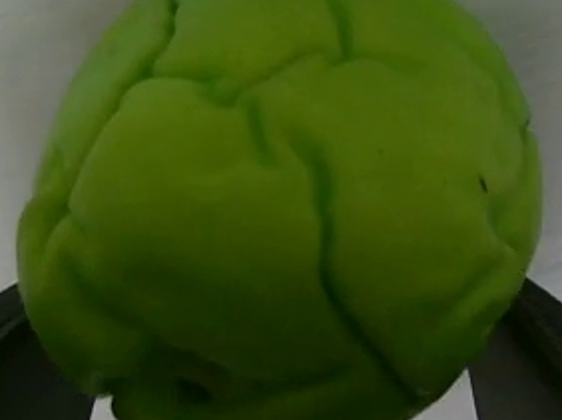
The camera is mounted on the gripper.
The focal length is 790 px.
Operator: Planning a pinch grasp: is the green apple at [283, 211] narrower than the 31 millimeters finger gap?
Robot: no
